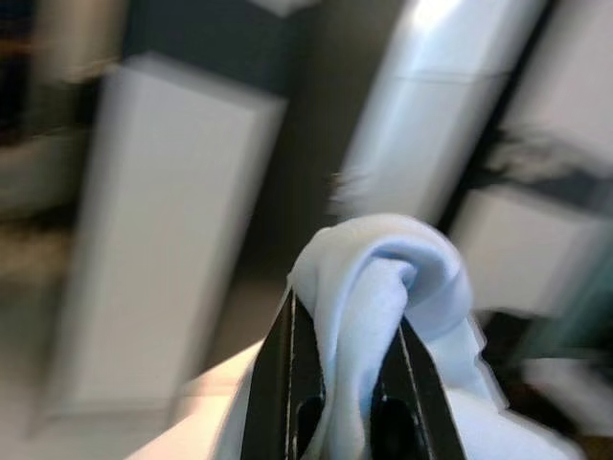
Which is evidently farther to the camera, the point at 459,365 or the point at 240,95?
the point at 240,95

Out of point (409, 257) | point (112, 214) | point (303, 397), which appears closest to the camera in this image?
point (303, 397)

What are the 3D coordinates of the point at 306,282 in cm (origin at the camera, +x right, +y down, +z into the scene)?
(0.0, 1.1, 8.6)

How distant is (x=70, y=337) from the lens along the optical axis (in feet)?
3.327

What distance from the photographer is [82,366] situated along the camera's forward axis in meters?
1.002

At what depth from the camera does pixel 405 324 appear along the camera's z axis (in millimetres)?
81

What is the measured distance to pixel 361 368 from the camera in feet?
0.229

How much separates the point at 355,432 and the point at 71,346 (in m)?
1.150

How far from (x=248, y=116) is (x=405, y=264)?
2.997ft

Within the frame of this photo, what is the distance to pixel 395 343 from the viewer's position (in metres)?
0.076

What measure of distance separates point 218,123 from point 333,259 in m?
0.907

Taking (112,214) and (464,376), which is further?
(112,214)

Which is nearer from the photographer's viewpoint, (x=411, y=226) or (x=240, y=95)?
(x=411, y=226)

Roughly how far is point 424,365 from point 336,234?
0.035 meters

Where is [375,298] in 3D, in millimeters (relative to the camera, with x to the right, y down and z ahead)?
(13, 13, 77)

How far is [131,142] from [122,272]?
318 mm

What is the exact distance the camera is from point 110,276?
950 millimetres

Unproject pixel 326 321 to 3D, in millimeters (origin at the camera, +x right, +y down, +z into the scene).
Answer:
(3, 17, 75)

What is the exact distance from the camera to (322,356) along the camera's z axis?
0.072 meters

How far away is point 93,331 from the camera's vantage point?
979mm

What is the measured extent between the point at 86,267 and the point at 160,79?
50.3 cm

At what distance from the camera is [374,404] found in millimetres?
68

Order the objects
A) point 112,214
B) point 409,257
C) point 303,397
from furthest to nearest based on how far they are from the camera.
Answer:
point 112,214
point 409,257
point 303,397
